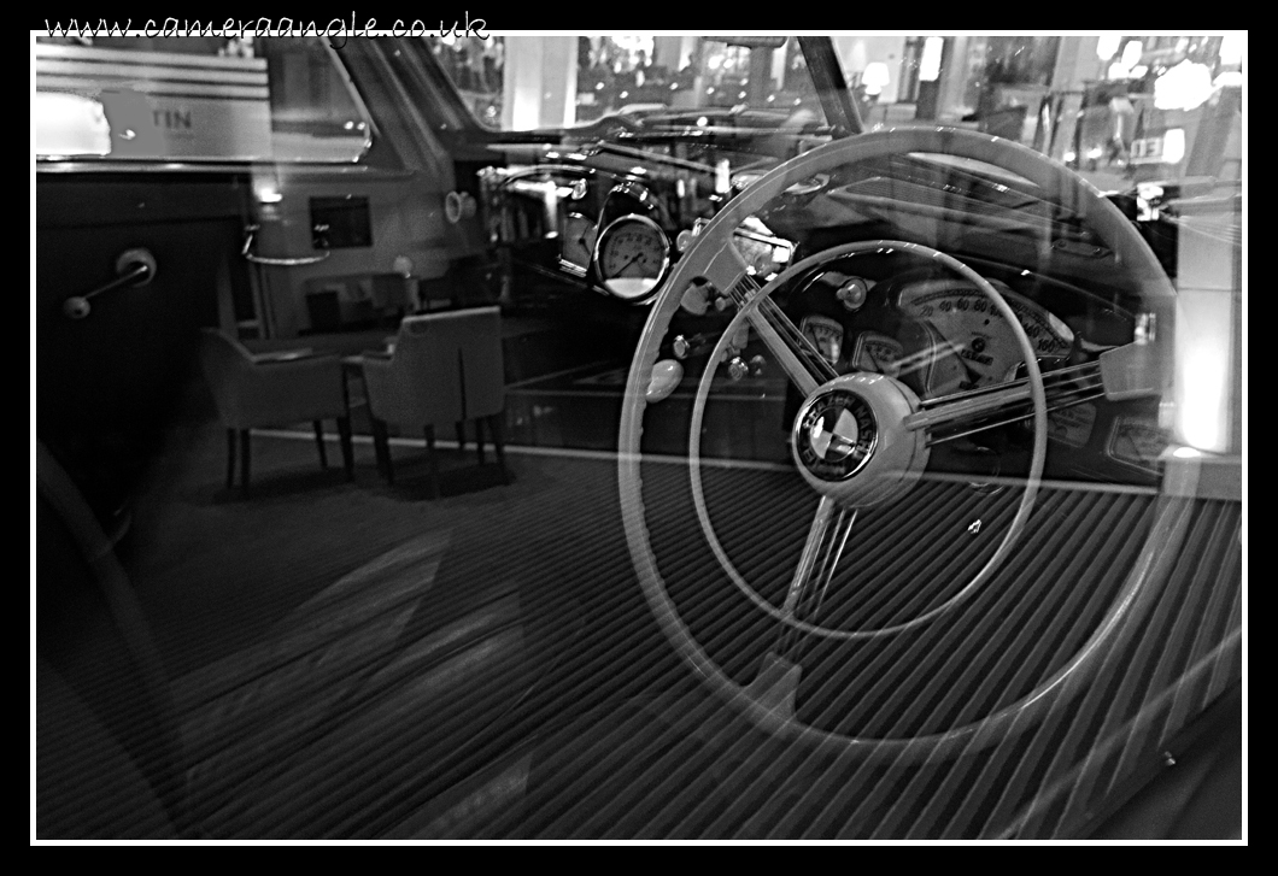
<question>what depth is the steering wheel rim at
Answer in centimetres.</question>
<answer>120.3cm</answer>
<question>Is it more than 70cm from the camera to the steering wheel?</question>
<answer>yes</answer>
<question>Check whether the distance from the camera to pixel (762, 465) exceeds 260cm.</question>
<answer>no</answer>
